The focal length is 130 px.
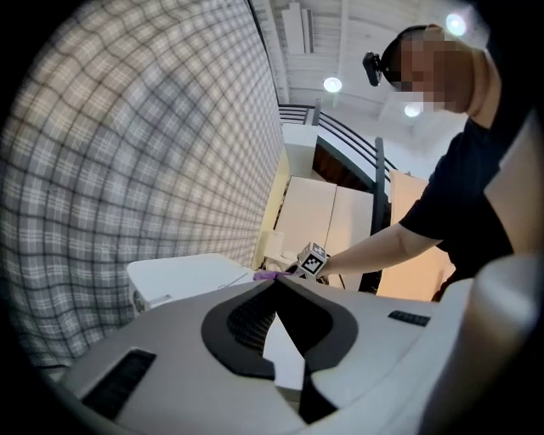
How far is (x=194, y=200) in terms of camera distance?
0.50 meters

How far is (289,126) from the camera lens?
255.3cm

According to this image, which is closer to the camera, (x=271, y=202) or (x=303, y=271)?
(x=303, y=271)

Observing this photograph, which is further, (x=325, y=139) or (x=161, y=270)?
(x=325, y=139)

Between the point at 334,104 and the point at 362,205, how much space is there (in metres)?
4.26

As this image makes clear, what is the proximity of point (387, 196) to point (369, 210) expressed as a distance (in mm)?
594

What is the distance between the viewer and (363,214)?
1965 millimetres

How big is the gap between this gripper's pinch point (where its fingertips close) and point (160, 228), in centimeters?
48.2

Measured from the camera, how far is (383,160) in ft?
6.76

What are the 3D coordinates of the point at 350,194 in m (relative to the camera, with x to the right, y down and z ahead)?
(1.384, -0.383, 2.091)

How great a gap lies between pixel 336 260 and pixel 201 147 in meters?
0.65

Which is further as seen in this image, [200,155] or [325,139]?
[325,139]

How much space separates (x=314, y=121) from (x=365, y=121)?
2.65 meters

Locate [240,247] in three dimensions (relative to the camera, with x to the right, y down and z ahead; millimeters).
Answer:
(-289, 273, 1075)

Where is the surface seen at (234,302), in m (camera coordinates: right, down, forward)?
(-0.024, 0.053, 0.068)

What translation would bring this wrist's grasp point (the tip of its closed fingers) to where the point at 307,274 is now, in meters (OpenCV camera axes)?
(0.098, 0.131, 0.265)

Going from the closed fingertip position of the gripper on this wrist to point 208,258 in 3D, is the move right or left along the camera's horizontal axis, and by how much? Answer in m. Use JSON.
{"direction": "left", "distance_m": 0.257}

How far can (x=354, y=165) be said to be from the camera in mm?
2320

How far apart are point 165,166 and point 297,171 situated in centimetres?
323.5

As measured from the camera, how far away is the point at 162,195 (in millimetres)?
354

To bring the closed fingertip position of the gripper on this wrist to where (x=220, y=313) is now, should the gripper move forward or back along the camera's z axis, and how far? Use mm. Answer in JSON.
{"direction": "back", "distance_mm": 53}

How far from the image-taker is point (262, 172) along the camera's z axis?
3.706 ft

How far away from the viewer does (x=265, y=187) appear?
132.2 centimetres

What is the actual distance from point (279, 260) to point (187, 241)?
1159 mm

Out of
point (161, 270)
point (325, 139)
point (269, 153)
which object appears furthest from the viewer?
point (325, 139)

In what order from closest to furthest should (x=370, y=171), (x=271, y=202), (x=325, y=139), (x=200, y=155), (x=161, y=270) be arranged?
(x=161, y=270) < (x=200, y=155) < (x=271, y=202) < (x=370, y=171) < (x=325, y=139)

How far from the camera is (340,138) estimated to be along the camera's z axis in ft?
7.86
